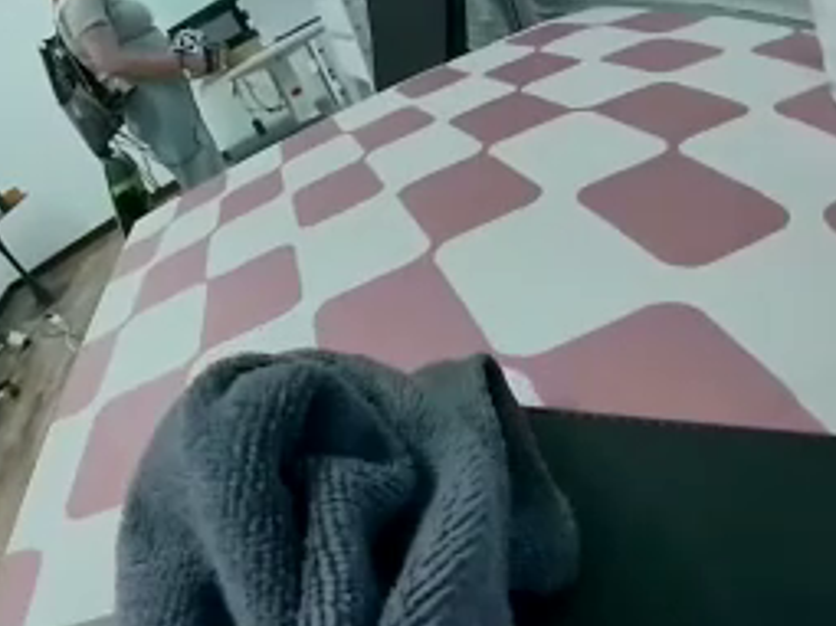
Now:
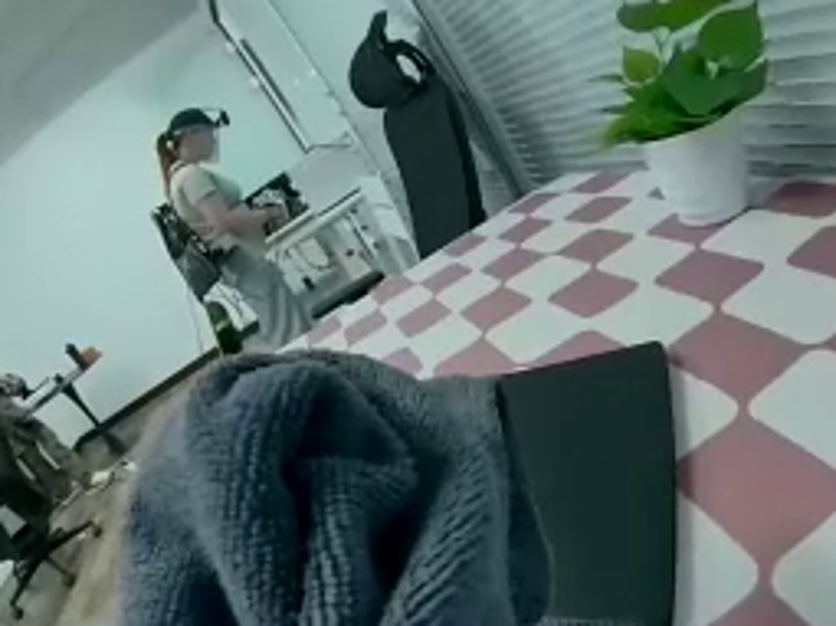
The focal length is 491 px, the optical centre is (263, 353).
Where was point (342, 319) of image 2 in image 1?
[229, 180]
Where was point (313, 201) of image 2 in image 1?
[263, 28]
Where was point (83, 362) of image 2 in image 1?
[5, 204]
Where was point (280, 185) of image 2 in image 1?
[224, 7]
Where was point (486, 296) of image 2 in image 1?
[452, 167]
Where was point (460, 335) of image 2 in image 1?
[387, 241]
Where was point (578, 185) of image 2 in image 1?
[620, 19]
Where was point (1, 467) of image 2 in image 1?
out of view
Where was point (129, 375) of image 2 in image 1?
[56, 220]
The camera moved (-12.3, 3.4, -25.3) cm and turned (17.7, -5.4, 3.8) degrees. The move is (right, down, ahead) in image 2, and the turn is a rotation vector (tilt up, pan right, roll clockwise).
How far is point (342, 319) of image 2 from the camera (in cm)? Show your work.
In image 1: (229, 180)
Lens distortion: small
Without the rotation = (229, 180) rotated by (-17.7, 5.4, -3.8) degrees = (270, 340)
Parallax in x = 270 - 342 = -72 px
Pixels from centre = 270 - 263 = 7 px
Depth = (focal length * move right - pixels from centre * move ahead) / parallax = (491 * (-12.3) - 7 * (-25.3)) / (-72) = (-6039.3 - (-177.1)) / (-72) = -5862.2 / (-72) = 81.4 cm
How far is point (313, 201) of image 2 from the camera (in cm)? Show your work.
In image 1: (263, 28)
Lens distortion: too large to triangulate
Depth by eye: about 218.7 cm
